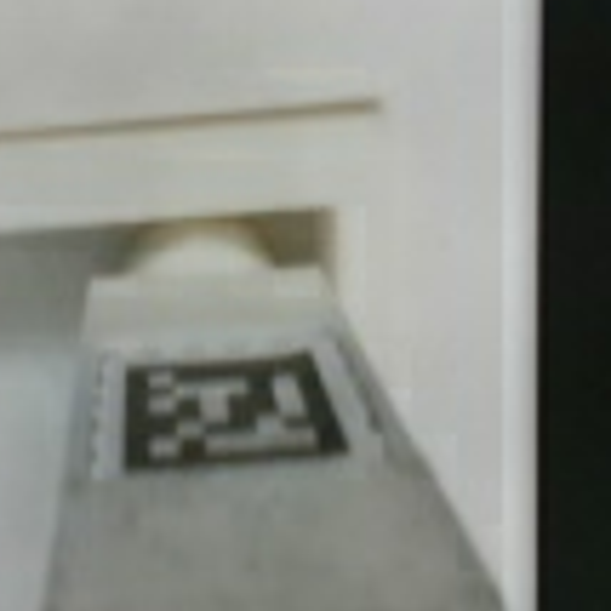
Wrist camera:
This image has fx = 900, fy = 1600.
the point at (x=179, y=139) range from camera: 12 cm
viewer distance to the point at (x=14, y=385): 15 cm
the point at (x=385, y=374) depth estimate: 13 cm
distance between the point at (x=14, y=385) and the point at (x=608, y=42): 10 cm
